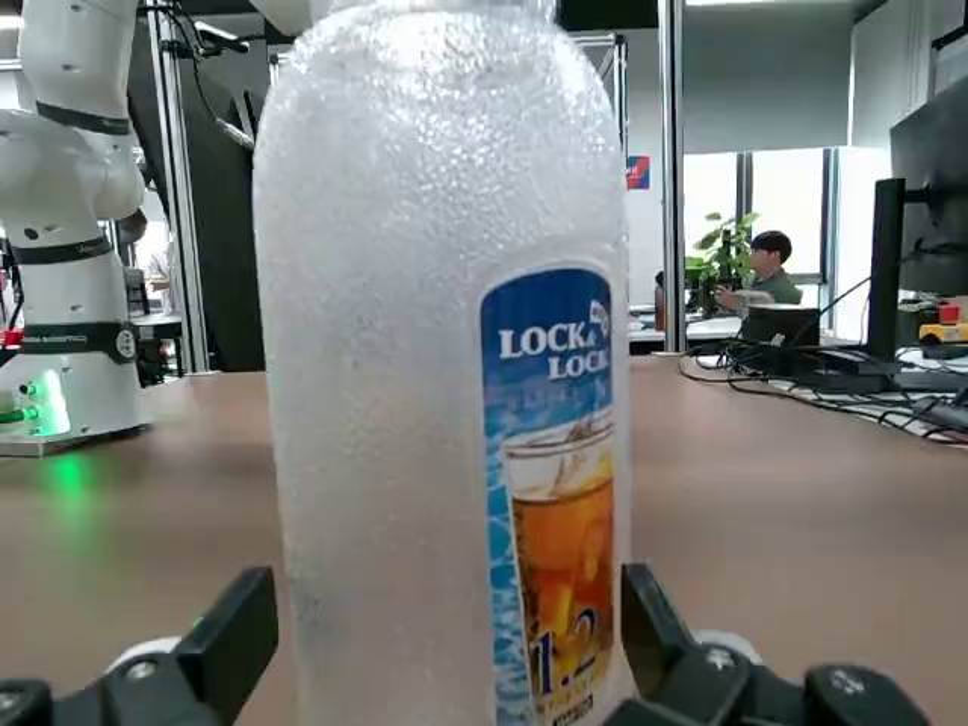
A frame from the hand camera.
required vertical gripper shift to the bottle at (442, 165), wrist frame (mm)	96 up
